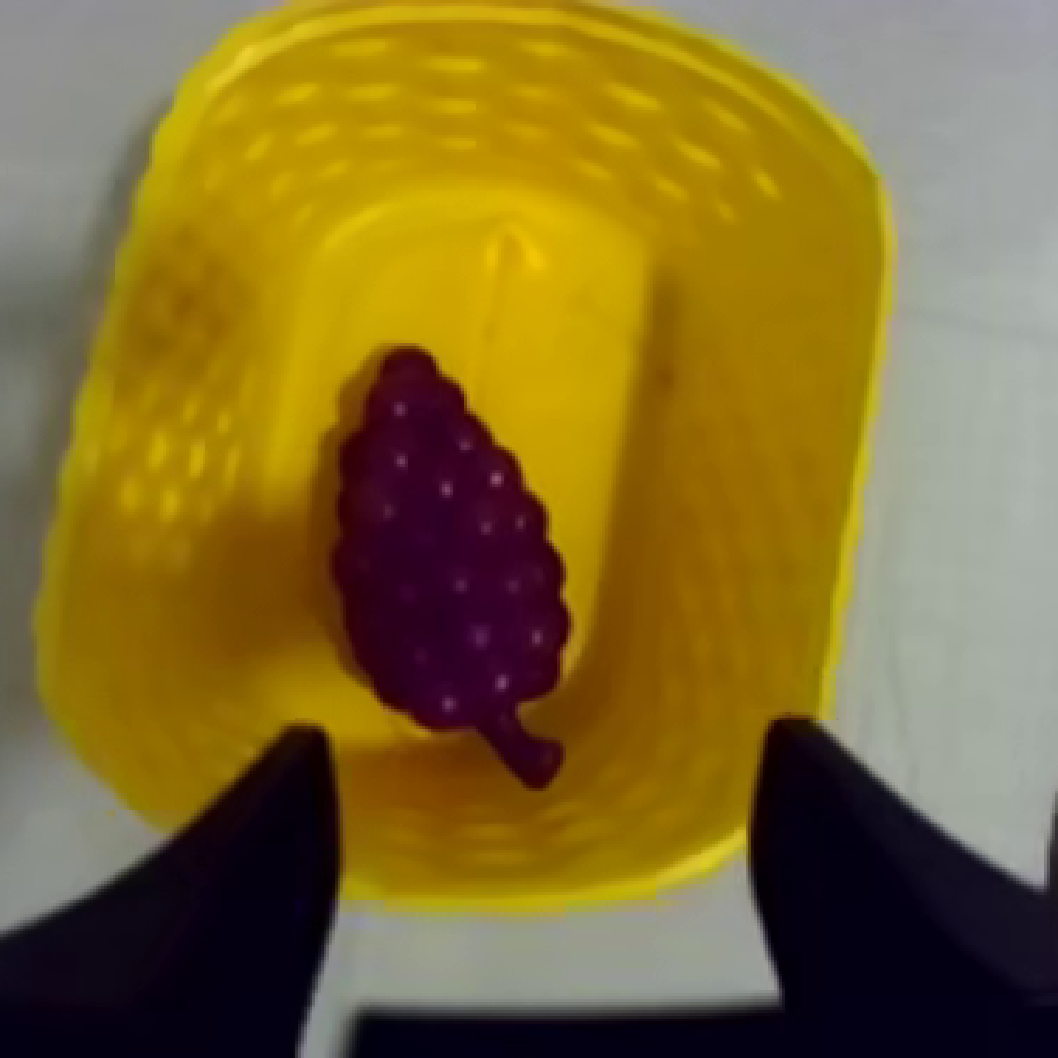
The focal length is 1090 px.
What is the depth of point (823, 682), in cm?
25.2
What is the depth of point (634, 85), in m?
0.291
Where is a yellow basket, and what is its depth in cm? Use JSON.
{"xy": [524, 184], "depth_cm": 36.2}
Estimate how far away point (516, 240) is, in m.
0.367
